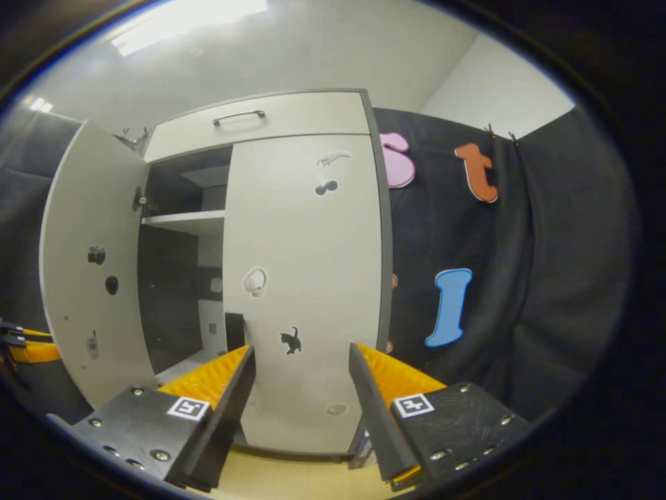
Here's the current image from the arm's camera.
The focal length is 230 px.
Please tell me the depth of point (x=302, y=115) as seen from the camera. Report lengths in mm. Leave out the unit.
344
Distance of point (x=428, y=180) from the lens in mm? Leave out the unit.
639
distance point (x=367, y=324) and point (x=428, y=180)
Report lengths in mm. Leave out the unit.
559
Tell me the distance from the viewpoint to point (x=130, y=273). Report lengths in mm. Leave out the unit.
307
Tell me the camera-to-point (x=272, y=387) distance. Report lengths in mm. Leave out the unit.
301
